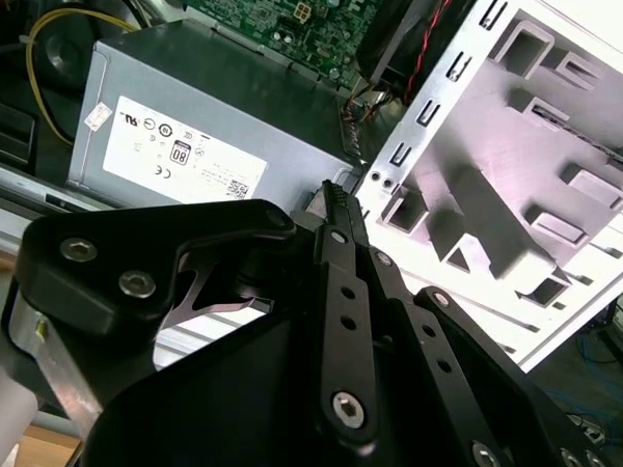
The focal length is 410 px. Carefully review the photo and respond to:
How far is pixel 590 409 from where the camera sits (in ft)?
5.914

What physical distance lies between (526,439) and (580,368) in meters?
1.960

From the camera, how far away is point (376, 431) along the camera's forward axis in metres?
0.062

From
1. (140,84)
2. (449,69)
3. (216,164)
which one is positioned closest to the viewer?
(449,69)

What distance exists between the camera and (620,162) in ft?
1.138

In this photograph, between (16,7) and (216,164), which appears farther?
(16,7)

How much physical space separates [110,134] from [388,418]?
0.192 m

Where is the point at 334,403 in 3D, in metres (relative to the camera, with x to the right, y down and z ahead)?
(0.004, 0.026, 0.063)

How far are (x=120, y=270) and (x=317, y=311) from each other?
3.8 cm

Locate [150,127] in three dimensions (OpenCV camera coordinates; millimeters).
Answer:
(-80, -53, 202)

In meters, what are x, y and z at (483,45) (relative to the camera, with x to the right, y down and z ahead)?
(0.069, -0.076, 0.165)

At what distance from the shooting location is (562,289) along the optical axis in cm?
39.0

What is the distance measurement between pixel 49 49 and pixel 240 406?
37.1 cm

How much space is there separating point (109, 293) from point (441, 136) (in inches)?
13.17

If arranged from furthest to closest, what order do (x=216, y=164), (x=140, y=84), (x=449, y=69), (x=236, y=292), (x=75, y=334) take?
1. (x=216, y=164)
2. (x=140, y=84)
3. (x=449, y=69)
4. (x=236, y=292)
5. (x=75, y=334)

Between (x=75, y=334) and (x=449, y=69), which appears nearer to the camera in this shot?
(x=75, y=334)

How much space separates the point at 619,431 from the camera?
1.879 metres

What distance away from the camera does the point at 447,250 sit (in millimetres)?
375

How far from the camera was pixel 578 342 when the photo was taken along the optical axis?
158.2 centimetres

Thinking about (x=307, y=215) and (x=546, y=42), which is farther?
(x=546, y=42)

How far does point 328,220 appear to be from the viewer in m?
0.135

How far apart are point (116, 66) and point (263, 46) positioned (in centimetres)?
15.5

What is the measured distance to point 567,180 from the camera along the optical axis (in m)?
0.363
